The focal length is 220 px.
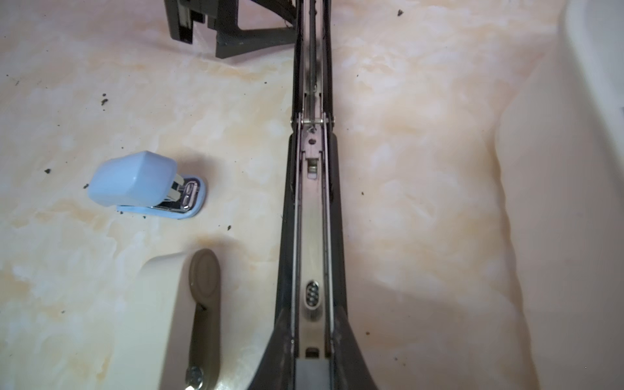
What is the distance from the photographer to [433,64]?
164 mm

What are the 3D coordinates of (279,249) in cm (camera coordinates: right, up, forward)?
(-1.8, -2.9, 12.6)

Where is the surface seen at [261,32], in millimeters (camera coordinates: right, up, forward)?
(-37, 115, 165)

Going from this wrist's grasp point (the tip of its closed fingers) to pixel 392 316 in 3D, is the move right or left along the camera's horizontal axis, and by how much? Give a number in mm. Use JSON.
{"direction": "right", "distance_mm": 41}

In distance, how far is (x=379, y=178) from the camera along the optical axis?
0.441 ft

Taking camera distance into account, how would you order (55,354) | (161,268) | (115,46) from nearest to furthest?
(161,268), (55,354), (115,46)

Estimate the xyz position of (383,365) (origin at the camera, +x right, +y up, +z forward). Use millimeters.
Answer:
(34, -73, 100)

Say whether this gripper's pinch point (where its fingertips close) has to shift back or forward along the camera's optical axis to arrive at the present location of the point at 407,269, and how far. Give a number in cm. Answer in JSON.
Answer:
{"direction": "forward", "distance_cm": 2.0}

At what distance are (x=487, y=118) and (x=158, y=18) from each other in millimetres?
315

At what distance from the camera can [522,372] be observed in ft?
0.312

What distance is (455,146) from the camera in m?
0.137

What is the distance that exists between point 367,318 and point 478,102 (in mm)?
149

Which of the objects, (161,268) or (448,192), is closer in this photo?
(161,268)

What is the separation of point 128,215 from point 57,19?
28.4cm

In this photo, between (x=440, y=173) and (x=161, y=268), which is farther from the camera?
(x=440, y=173)

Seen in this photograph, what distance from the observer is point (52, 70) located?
216 millimetres

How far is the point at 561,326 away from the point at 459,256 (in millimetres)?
41

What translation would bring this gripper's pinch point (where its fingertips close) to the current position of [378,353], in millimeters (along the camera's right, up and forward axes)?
(33, -19, 8)

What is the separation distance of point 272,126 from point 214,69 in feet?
0.277

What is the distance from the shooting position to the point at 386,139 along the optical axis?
0.144m

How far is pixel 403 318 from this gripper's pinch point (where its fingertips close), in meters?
0.048

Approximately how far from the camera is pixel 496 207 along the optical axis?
121 millimetres

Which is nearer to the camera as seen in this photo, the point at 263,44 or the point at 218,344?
the point at 218,344

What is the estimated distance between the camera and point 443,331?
0.338 ft

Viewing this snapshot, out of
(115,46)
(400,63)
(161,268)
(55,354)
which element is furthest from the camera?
(115,46)

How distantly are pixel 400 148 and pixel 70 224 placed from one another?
22.8 centimetres

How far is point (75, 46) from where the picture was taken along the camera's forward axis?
0.743 feet
